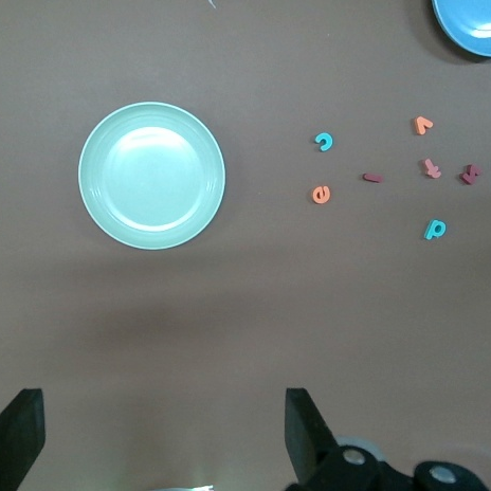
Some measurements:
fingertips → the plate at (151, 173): 443 millimeters.
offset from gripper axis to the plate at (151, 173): 46 millimeters left; 122 millimeters up.
